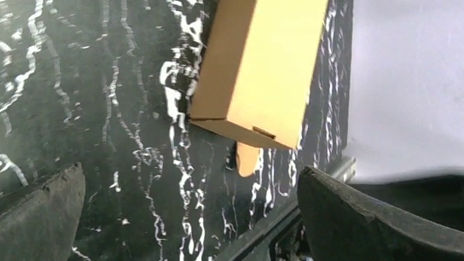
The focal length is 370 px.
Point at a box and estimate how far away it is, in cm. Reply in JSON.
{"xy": [261, 55], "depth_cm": 31.5}
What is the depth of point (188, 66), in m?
0.325
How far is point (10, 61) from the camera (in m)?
0.203
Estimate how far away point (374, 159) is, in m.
0.771
